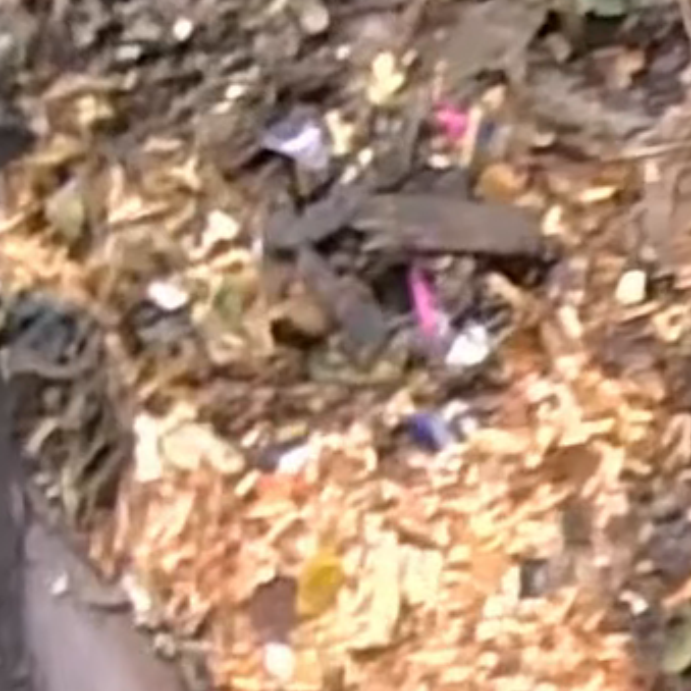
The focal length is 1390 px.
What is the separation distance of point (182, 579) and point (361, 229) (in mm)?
179

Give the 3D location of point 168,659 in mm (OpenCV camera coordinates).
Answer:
(-76, 136, 623)

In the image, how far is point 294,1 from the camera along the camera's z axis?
0.704 meters

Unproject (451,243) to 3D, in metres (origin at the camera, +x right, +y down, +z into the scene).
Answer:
(0.051, -0.049, 0.659)

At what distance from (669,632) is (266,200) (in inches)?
10.89

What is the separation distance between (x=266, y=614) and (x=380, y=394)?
0.112m

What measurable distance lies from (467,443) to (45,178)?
240mm

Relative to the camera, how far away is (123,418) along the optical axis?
26.00 inches

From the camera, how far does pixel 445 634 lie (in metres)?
0.625

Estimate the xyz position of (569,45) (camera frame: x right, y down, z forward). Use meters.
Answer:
(0.113, -0.151, 0.686)

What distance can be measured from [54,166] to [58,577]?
0.198 metres

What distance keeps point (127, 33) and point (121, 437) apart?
8.19 inches

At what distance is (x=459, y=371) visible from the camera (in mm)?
645

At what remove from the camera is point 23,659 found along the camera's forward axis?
1.924 feet

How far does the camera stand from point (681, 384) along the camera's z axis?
0.652 m

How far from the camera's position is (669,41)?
0.692m

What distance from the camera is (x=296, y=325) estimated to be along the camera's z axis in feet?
2.138

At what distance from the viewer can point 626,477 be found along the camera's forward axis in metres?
0.640
